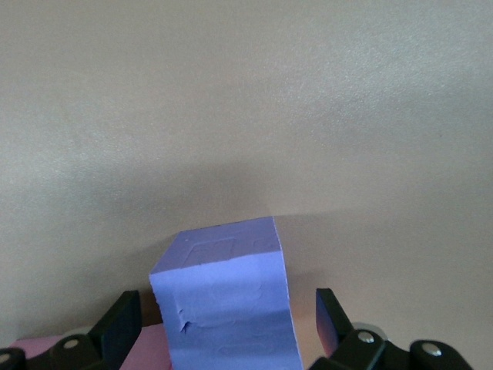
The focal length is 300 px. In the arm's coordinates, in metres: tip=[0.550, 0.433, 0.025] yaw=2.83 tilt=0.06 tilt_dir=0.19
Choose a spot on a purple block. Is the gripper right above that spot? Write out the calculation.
Purple block: pixel (219, 281)
Going straight down, the gripper lands at: (228, 294)
Error right in the image ≈ 0.000 m
Error up in the image ≈ 0.022 m
Image right, in the arm's axes = (cos(yaw), sin(yaw)) = (cos(2.83), sin(2.83)) = (-0.952, 0.307)
Image up, in the arm's axes = (-sin(yaw), cos(yaw)) = (-0.307, -0.952)
Move = error right * image right + error up * image up = 0.000 * (-0.952, 0.307) + 0.022 * (-0.307, -0.952) = (-0.007, -0.021) m
New position = tip + move = (0.550, 0.433) + (-0.007, -0.021) = (0.543, 0.412) m
Distance to move = sqrt((-0.007)^2 + (-0.021)^2) = 0.022 m
Lined up (within 0.02 m)? 0.022 >= 0.02, so no
